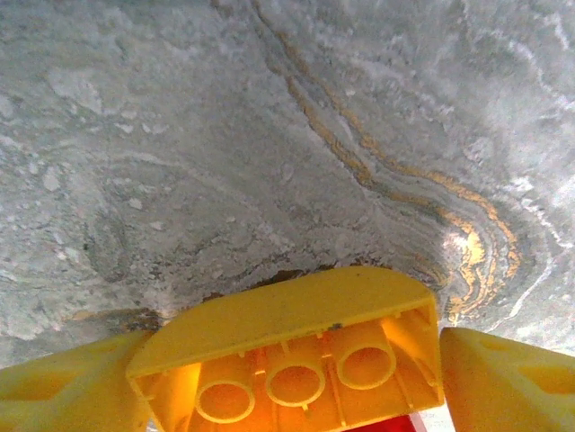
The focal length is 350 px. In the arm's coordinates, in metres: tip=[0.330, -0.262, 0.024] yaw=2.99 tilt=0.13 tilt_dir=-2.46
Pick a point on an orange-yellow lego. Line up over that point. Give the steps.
Orange-yellow lego: at (296, 315)
Going straight down, the gripper lands at: (296, 349)
Offset right in the picture ≈ -0.001 m
Offset up in the picture ≈ 0.019 m
Picture right, in the arm's axes = (cos(yaw), sin(yaw)) = (cos(2.99), sin(2.99)) = (-0.989, 0.151)
Picture up, in the arm's axes = (-sin(yaw), cos(yaw)) = (-0.151, -0.989)
Move = offset right · picture right + offset up · picture up = -0.001 · (-0.989, 0.151) + 0.019 · (-0.151, -0.989) = (-0.002, -0.019) m
Goal = tip + move = (0.330, -0.262) + (-0.002, -0.019) = (0.328, -0.281) m
Distance to move = √((-0.002)² + (-0.019)²) = 0.019 m
Lined up before the move (within 0.02 m)? 0.019 < 0.02, so yes
